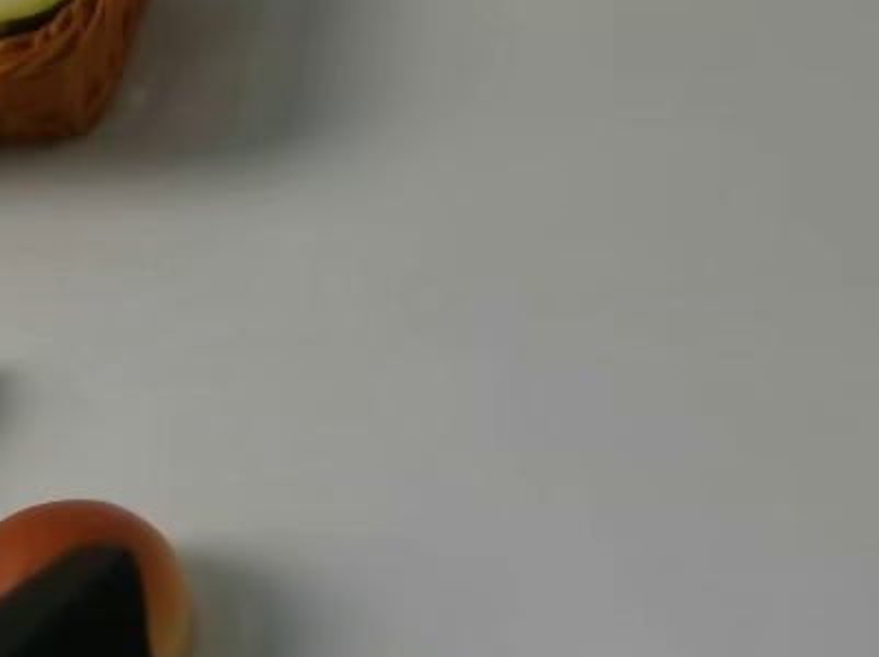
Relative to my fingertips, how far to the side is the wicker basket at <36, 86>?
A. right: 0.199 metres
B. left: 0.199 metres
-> B.
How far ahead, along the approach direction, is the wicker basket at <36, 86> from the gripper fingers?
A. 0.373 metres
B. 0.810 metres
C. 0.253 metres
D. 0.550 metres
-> A.
